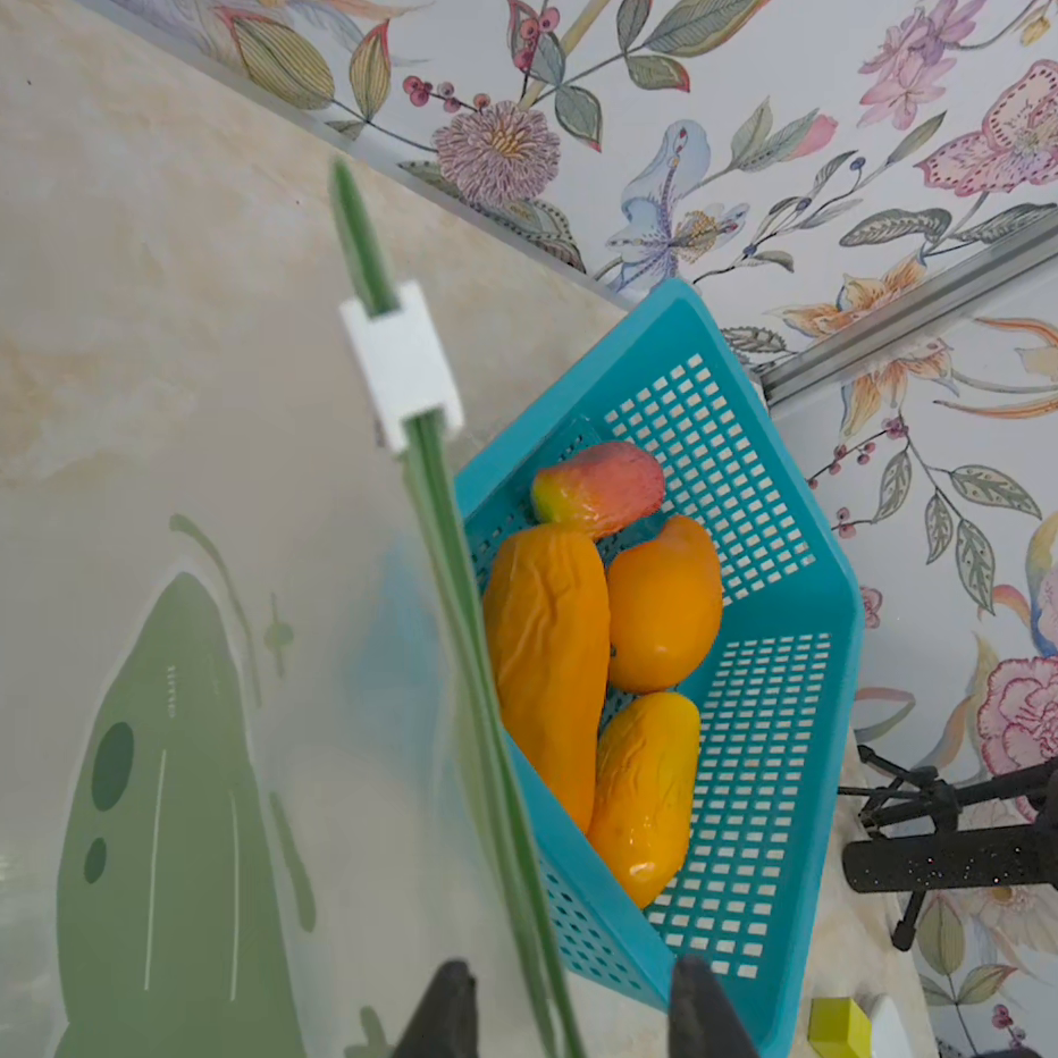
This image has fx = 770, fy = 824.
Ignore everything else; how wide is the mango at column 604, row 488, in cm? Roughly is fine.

5 centimeters.

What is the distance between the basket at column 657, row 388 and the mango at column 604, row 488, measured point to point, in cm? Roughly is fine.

11 centimeters.

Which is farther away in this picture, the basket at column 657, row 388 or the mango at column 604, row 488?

The basket.

